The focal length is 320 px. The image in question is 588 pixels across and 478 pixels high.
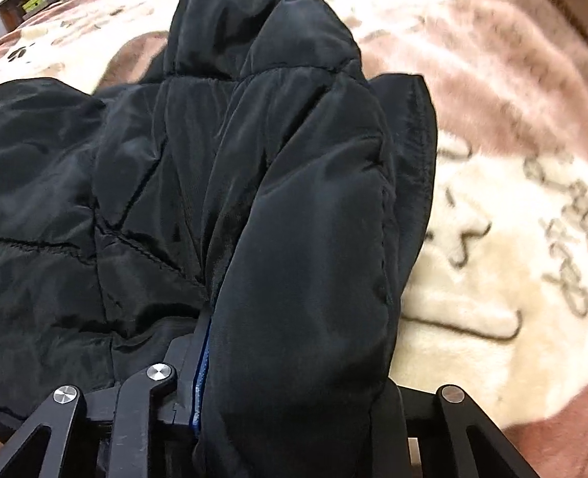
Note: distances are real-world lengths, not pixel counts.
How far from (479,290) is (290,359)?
213mm

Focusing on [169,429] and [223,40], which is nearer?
[169,429]

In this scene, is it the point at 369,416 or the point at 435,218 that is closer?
the point at 369,416

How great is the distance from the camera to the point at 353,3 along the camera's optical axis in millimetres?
474

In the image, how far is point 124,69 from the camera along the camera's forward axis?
394 mm

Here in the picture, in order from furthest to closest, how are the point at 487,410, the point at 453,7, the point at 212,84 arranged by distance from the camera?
the point at 453,7 → the point at 487,410 → the point at 212,84

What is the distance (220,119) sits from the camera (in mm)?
143

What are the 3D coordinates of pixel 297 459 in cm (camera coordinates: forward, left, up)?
(6.2, -0.2, -5.1)

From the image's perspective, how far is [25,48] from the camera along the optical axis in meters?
0.558

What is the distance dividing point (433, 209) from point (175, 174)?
0.678ft

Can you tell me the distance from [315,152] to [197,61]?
10.9cm

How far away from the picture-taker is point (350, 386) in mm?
70

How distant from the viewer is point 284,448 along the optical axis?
63 millimetres

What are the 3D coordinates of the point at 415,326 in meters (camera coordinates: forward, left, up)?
(0.211, -0.088, -0.062)

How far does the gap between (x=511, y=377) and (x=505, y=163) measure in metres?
0.207

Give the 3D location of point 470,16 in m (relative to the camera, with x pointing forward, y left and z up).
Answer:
(0.432, -0.358, 0.421)

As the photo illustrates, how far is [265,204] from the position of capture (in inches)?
3.53

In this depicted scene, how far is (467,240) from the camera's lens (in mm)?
240

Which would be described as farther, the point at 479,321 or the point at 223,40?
the point at 479,321

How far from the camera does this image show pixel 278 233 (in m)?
0.085

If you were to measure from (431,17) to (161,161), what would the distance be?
0.572 m

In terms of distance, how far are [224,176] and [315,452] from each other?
0.335 ft

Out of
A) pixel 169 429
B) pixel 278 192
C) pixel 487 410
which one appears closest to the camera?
pixel 169 429
